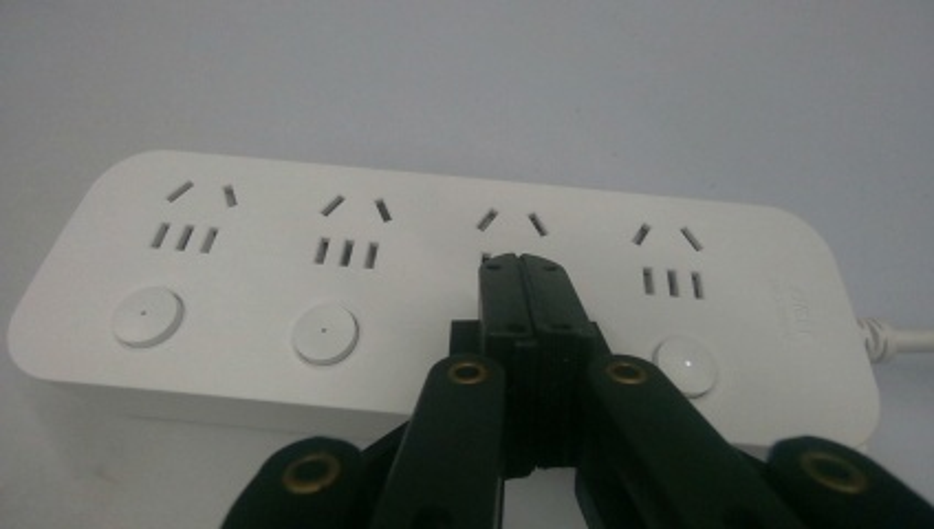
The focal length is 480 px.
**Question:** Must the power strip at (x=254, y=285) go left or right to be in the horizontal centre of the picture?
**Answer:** right

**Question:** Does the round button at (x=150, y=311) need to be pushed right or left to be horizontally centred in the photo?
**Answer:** right

